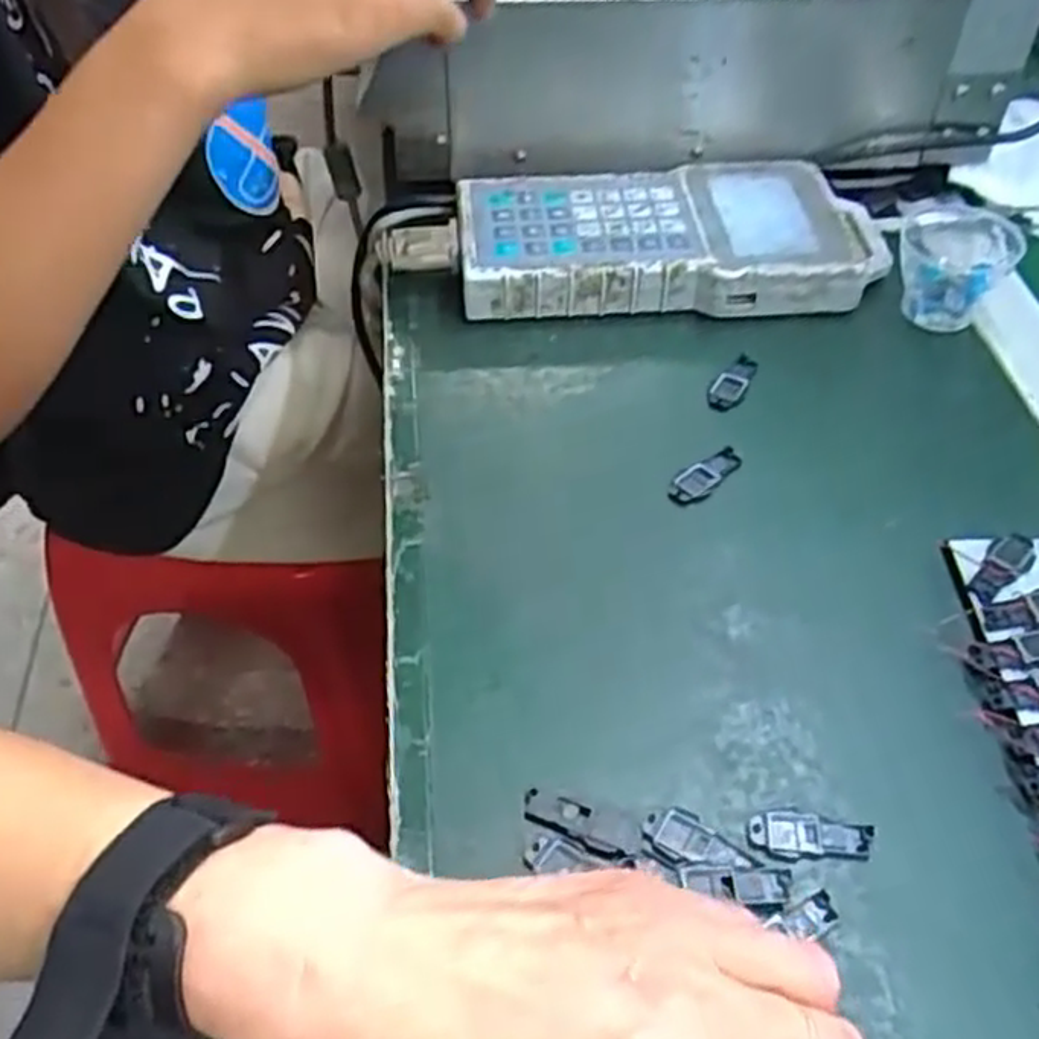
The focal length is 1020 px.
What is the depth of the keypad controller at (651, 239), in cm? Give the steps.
Edges: (461, 253), (883, 237)
Physical size: about 22.8 cm
Size in pixels = sqrt((883 - 461)^2 + (253 - 237)^2) = 422 px
Distance = focal length * physical size / size in pixels = 1020 * 22.8 / 422 = 55.1 cm
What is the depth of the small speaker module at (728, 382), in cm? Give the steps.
Edges: (710, 408), (756, 362)
Physical size: about 3.1 cm
Size in pixels = sqrt((756 - 710)^2 + (408 - 362)^2) = 65 px
Distance = focal length * physical size / size in pixels = 1020 * 3.1 / 65 = 48.6 cm
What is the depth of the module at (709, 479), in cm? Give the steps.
Edges: (669, 498), (741, 457)
Physical size: about 3.6 cm
Size in pixels = sqrt((741 - 669)^2 + (498 - 457)^2) = 83 px
Distance = focal length * physical size / size in pixels = 1020 * 3.6 / 83 = 44.2 cm
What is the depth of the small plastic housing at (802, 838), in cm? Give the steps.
Edges: (746, 826), (870, 850)
Physical size: about 4.2 cm
Size in pixels = sqrt((870 - 746)^2 + (850 - 826)^2) = 126 px
Distance = focal length * physical size / size in pixels = 1020 * 4.2 / 126 = 34.0 cm
